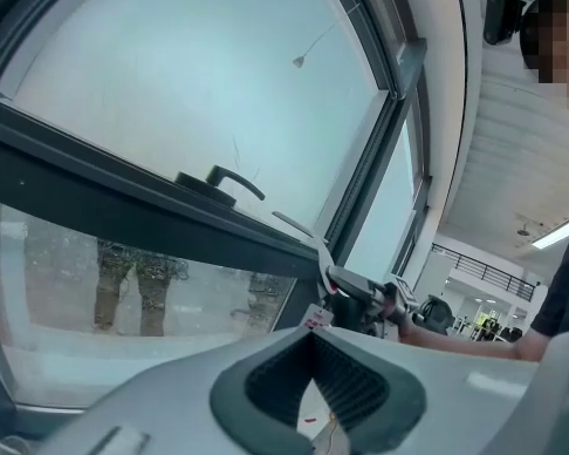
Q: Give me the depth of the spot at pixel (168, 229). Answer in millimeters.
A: 248
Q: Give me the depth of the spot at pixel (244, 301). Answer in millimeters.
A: 507
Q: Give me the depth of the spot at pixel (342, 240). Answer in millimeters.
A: 575
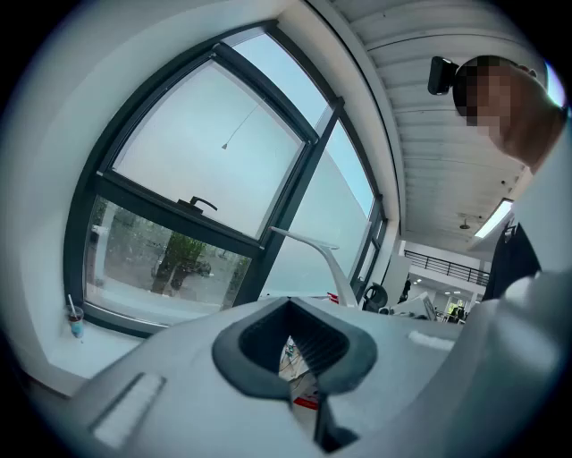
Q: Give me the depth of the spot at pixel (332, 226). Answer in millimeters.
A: 1280
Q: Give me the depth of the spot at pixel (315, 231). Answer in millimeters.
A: 1109
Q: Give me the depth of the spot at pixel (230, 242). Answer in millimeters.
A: 628
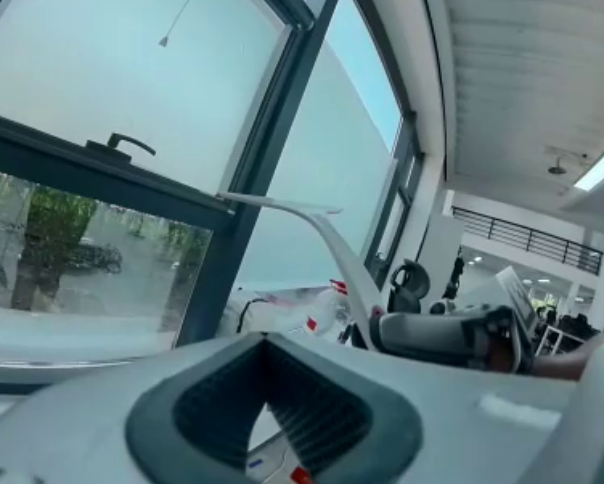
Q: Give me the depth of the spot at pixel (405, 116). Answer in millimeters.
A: 2221
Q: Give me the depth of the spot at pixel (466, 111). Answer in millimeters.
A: 2218
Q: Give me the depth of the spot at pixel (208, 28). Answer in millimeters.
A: 524
